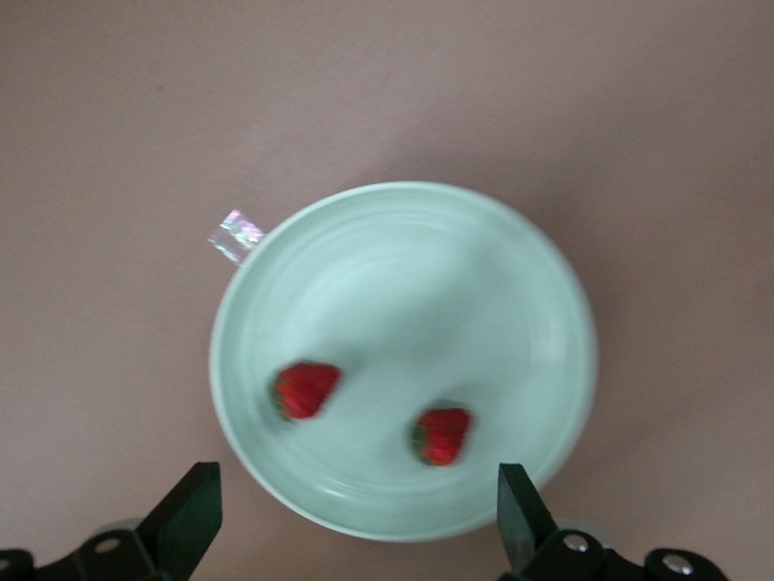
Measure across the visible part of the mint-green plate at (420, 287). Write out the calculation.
Real size ≈ 19.7 cm
Edge pixels: (250, 471), (554, 250)
Apparent size = sqrt((554 - 250)^2 + (471 - 250)^2) = 376 px
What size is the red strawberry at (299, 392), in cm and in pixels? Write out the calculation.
Real size ≈ 3.2 cm
Edge pixels: (287, 418), (314, 364)
Apparent size = sqrt((314 - 287)^2 + (418 - 364)^2) = 60 px
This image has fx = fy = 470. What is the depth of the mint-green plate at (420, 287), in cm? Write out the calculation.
Depth = focal length * real size / apparent size = 470 * 19.7 / 376 = 24.6 cm
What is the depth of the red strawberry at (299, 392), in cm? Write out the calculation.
Depth = focal length * real size / apparent size = 470 * 3.2 / 60 = 25.1 cm
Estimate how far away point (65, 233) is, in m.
0.248
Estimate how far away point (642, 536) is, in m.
0.291
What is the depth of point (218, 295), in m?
0.258
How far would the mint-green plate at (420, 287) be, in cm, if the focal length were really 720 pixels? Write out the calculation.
Depth = focal length * real size / apparent size = 720 * 19.7 / 376 = 37.7 cm
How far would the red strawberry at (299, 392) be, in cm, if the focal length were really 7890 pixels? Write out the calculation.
Depth = focal length * real size / apparent size = 7890 * 3.2 / 60 = 420.8 cm
